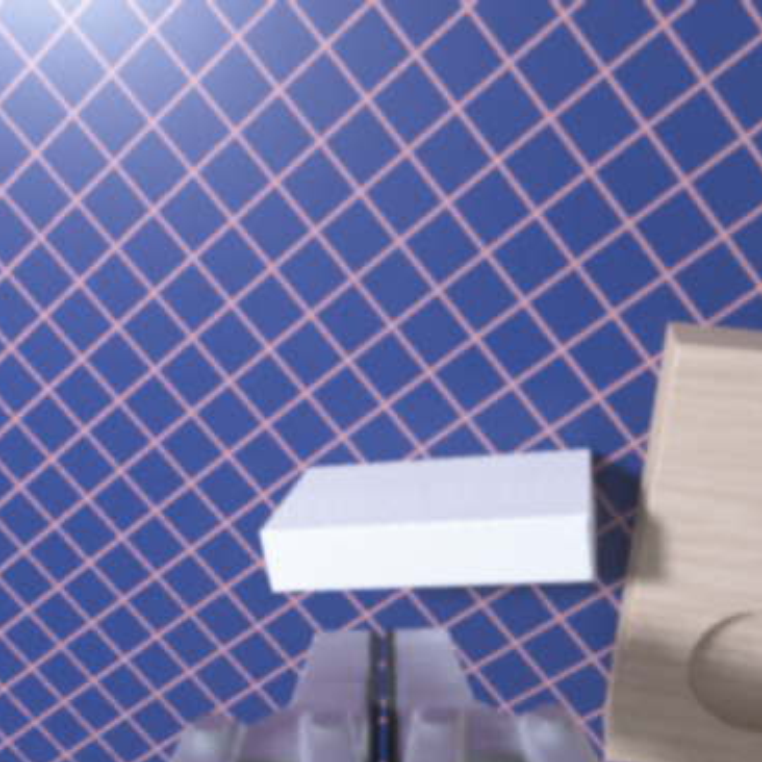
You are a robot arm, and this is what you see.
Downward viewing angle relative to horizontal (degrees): 68
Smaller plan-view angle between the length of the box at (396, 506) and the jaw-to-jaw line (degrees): 8
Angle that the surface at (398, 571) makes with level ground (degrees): 0
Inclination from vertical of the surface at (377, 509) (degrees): 0
